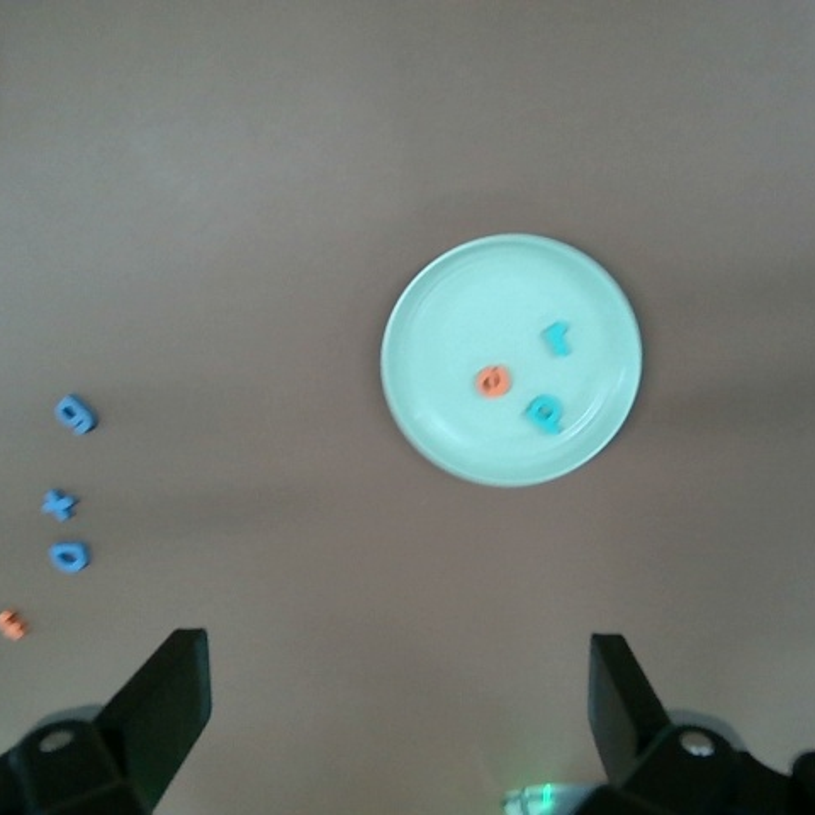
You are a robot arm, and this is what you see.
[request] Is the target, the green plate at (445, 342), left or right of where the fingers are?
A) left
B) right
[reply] B
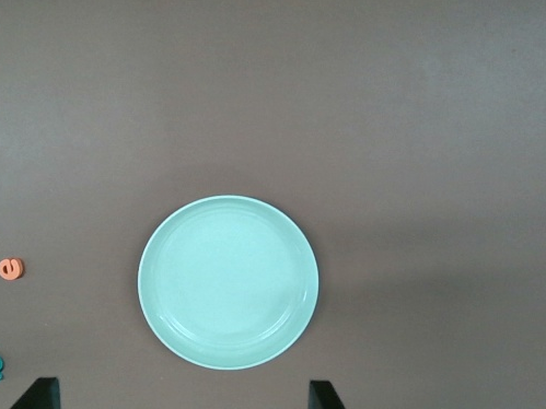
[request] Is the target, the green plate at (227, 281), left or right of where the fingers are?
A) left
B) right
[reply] B
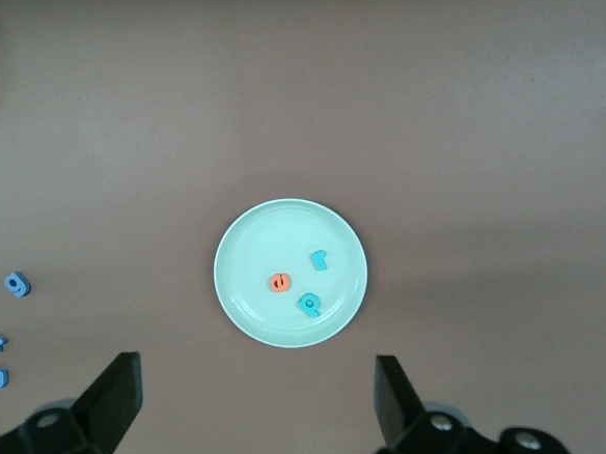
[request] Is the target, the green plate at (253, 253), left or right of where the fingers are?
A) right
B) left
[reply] B
